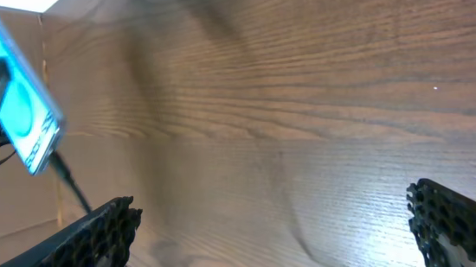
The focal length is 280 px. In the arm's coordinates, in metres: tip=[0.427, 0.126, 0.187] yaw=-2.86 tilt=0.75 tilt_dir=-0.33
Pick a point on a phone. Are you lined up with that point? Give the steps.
Phone: pixel (30, 116)
Going straight down, the gripper lands at: (395, 145)
Offset right in the picture ≈ -0.225 m
Offset up in the picture ≈ 0.025 m
Picture right, in the arm's axes = (cos(yaw), sin(yaw)) = (cos(-2.86), sin(-2.86)) = (-0.961, -0.278)
Picture up, in the arm's axes = (-sin(yaw), cos(yaw)) = (0.278, -0.961)
Move = offset right · picture right + offset up · picture up = -0.225 · (-0.961, -0.278) + 0.025 · (0.278, -0.961) = (0.223, 0.039) m
New position = tip + move = (0.427, 0.126) + (0.223, 0.039) = (0.650, 0.165) m
Distance to move = √(0.223² + 0.039²) = 0.226 m
Lined up (within 0.02 m)? 0.226 ≥ 0.02, so no
